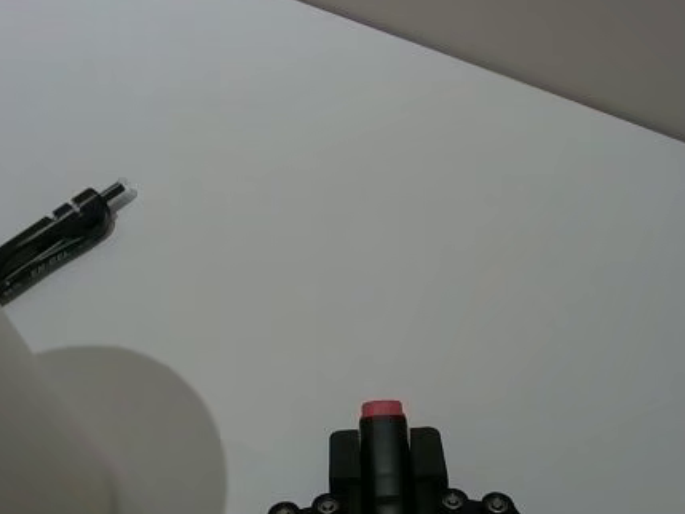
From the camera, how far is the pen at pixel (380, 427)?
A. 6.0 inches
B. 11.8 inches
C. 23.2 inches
A
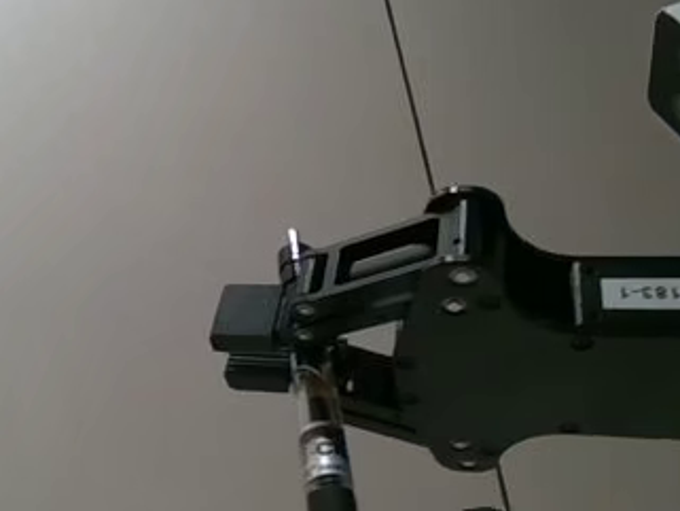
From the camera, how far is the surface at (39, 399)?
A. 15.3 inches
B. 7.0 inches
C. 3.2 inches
A
